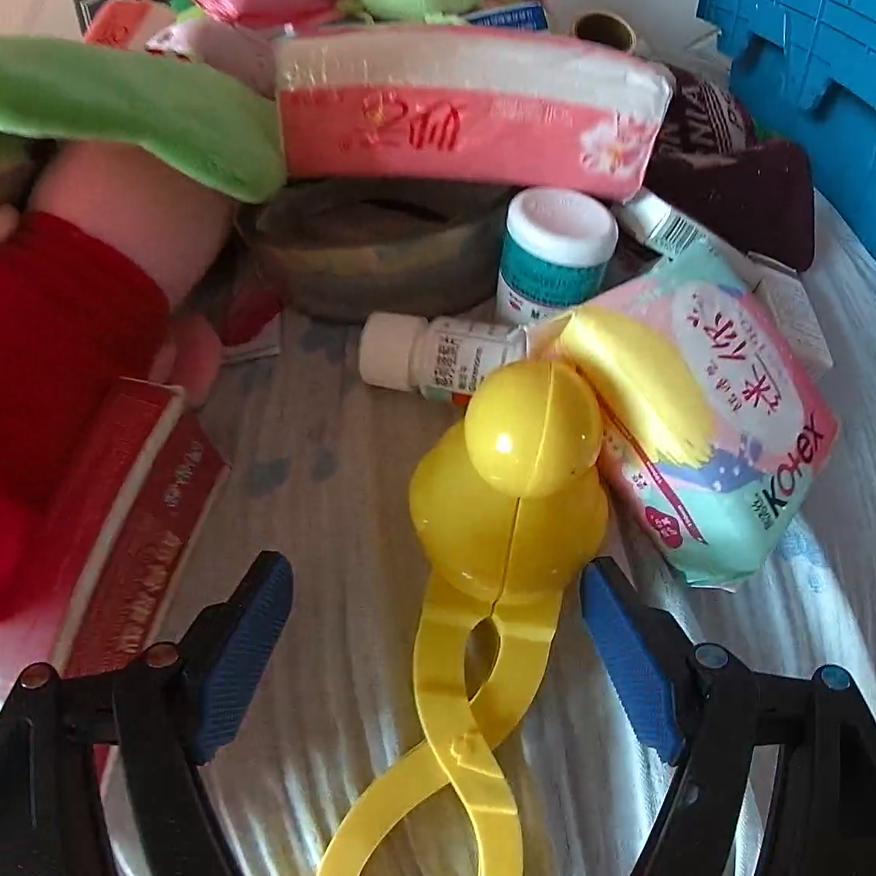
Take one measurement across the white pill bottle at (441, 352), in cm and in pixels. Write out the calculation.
Real size ≈ 2.6 cm
Edges: (439, 399), (443, 317)
Apparent size = √((443 − 439)² + (399 − 317)²) = 82 px
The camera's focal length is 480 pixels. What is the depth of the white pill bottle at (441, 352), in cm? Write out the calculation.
Distance from the camera = focal length × real size ÷ apparent size = 480 × 2.6 ÷ 82 = 15.2 cm
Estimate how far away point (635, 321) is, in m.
0.11
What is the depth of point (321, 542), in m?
0.14
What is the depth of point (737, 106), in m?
0.21
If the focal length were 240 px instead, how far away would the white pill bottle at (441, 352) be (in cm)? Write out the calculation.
Distance from the camera = focal length × real size ÷ apparent size = 240 × 2.6 ÷ 82 = 7.6 cm
